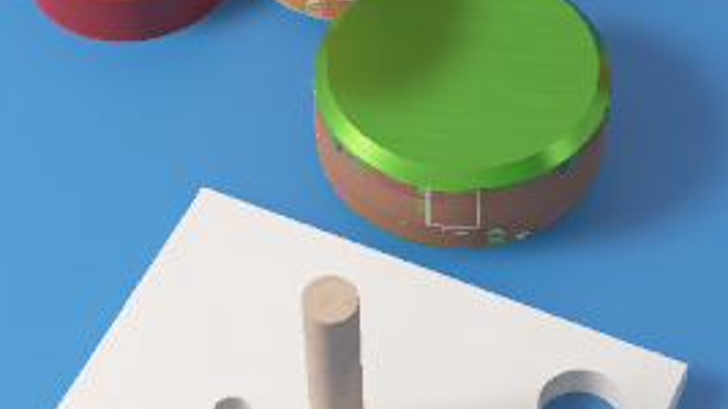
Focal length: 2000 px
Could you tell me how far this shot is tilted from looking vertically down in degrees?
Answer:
about 38 degrees
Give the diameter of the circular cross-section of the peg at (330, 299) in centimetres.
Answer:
about 1.4 centimeters
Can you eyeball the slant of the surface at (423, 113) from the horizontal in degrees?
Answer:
about 0 degrees
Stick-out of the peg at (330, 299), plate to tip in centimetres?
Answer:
about 6.5 centimeters
